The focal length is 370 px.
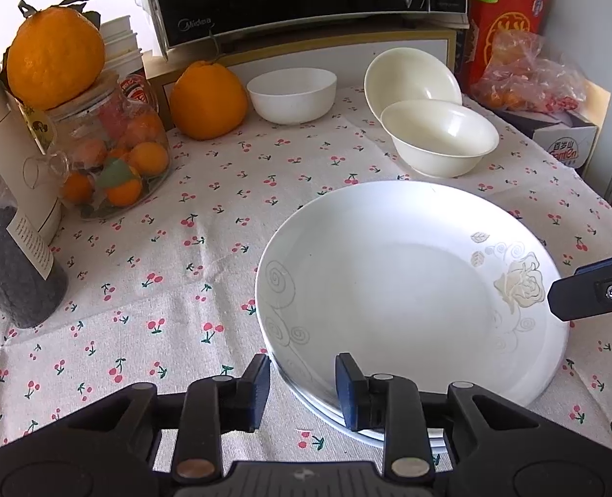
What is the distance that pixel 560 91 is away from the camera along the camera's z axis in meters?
0.55

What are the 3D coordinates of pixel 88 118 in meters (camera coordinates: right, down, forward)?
(-0.203, -0.126, 0.283)

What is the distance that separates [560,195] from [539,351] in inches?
9.09

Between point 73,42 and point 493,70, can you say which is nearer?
point 73,42

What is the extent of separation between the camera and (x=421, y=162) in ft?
1.01

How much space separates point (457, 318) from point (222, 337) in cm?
14.4

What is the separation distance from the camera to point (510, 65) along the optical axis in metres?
0.60

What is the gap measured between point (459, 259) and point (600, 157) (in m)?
0.78

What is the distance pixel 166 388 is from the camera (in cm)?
19.8

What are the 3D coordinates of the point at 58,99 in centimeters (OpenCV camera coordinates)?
(-21.5, -13.7, 24.6)

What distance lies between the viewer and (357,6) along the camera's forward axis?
0.41 meters

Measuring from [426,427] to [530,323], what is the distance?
0.437ft

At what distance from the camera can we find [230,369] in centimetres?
20.5

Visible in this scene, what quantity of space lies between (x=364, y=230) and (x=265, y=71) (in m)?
0.36

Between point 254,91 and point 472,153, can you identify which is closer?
point 472,153

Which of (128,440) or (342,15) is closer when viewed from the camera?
(128,440)

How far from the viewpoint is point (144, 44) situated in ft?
1.33

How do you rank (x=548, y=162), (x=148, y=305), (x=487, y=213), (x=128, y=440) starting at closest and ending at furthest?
1. (x=128, y=440)
2. (x=487, y=213)
3. (x=148, y=305)
4. (x=548, y=162)

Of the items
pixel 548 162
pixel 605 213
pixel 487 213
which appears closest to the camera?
pixel 487 213

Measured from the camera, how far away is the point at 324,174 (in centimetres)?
34.7

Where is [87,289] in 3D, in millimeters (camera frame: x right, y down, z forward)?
(-183, 31, 265)

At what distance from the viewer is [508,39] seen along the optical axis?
58.3cm

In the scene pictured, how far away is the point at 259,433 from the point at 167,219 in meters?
0.21
